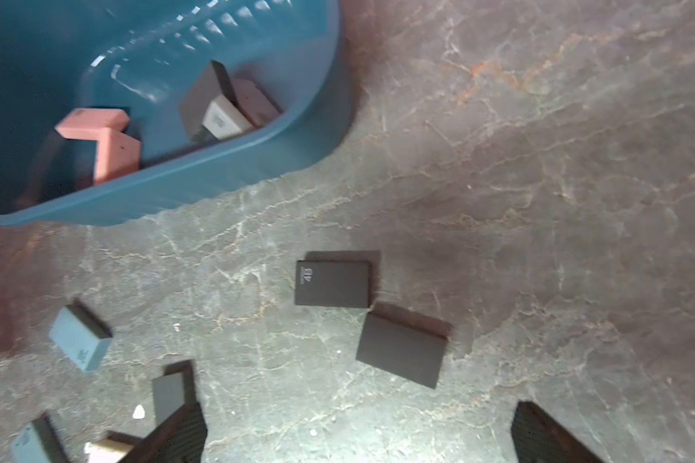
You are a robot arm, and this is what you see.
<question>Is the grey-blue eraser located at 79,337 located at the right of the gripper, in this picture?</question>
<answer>No</answer>
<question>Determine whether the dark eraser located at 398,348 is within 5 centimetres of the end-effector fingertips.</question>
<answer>No</answer>
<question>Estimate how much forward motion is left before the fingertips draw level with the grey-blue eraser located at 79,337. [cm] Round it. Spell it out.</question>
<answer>Eleven centimetres</answer>
